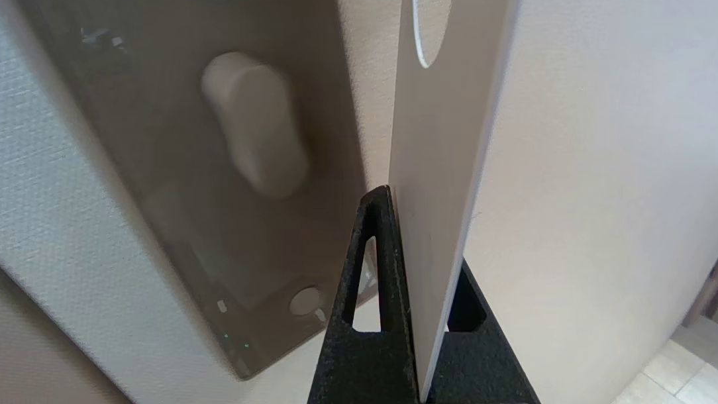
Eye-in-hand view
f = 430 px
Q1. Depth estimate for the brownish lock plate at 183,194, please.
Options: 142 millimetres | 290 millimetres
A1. 142 millimetres

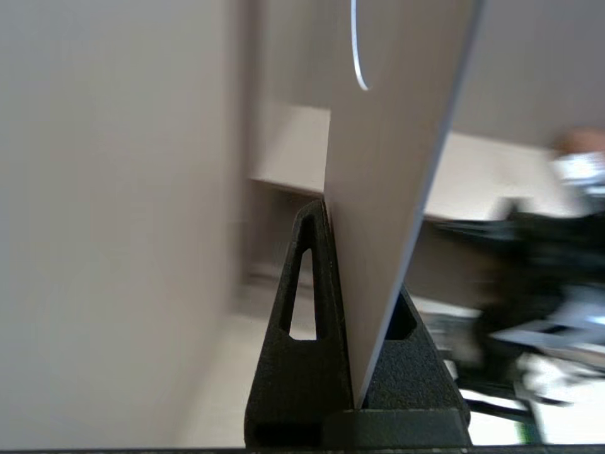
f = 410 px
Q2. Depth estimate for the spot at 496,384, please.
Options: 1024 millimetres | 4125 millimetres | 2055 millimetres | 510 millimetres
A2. 510 millimetres

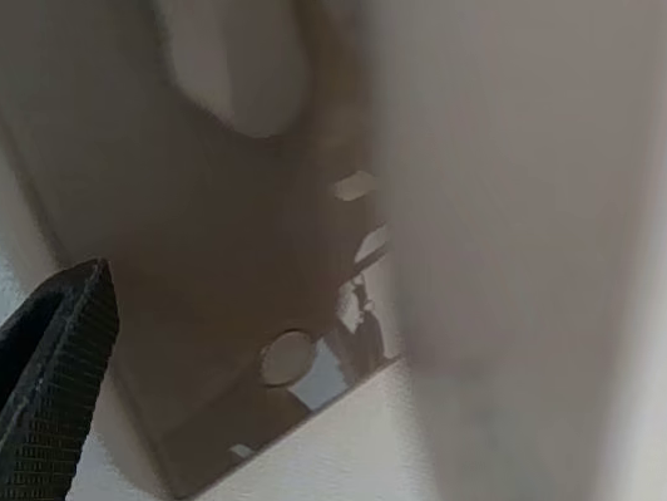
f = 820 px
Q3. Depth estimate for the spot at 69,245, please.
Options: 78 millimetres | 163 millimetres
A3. 163 millimetres

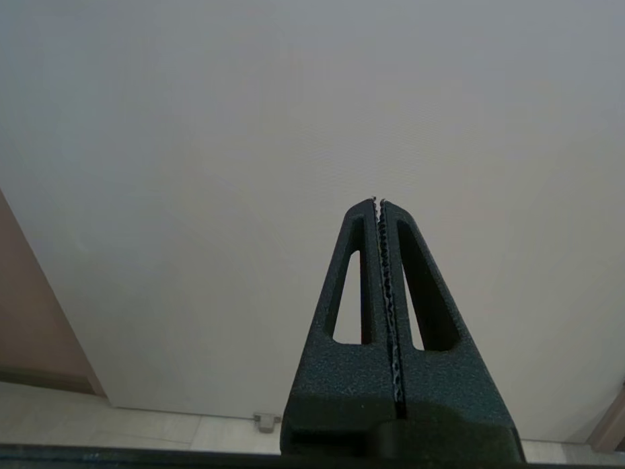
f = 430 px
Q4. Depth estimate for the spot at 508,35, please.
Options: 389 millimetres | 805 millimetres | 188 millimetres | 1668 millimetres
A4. 389 millimetres

